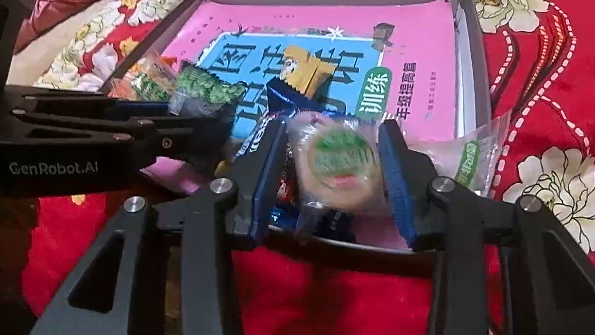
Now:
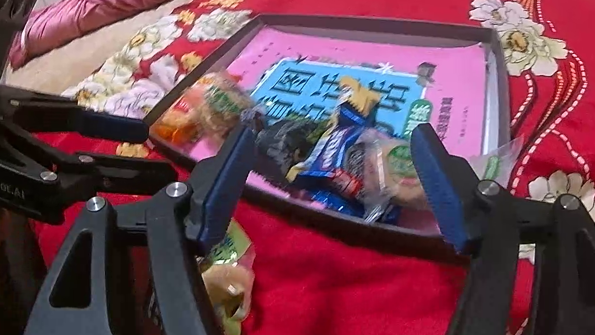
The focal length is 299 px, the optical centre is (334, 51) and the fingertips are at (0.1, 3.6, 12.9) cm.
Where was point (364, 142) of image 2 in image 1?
[292, 130]
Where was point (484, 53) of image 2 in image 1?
[452, 8]
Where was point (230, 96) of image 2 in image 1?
[158, 83]
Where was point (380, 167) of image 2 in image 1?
[302, 166]
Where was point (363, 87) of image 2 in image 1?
[311, 57]
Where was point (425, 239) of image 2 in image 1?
[393, 255]
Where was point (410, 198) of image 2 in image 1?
[353, 203]
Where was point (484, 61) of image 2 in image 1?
[452, 17]
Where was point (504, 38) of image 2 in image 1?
out of view
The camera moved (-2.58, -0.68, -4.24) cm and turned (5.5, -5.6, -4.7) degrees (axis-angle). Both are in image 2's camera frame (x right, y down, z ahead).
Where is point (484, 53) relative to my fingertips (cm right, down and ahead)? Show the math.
Same point in image 1: (452, 8)
Lens distortion: too large to triangulate
Estimated depth ~ 27.9 cm
Right of the camera ~ 15.4 cm
Down from the camera ~ 0.2 cm
Offset = (right, down, depth) - fingertips = (15.4, 0.2, 27.9) - (0.1, 3.6, 12.9) = (15.3, -3.4, 15.0) cm
Between the fingers? no
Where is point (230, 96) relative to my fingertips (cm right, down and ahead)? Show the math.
Same point in image 1: (158, 83)
Lens distortion: too large to triangulate
Estimated depth ~ 25.3 cm
Right of the camera ~ -9.3 cm
Down from the camera ~ 4.0 cm
Offset = (right, down, depth) - fingertips = (-9.3, 4.0, 25.3) - (0.1, 3.6, 12.9) = (-9.4, 0.4, 12.4) cm
Between the fingers? no
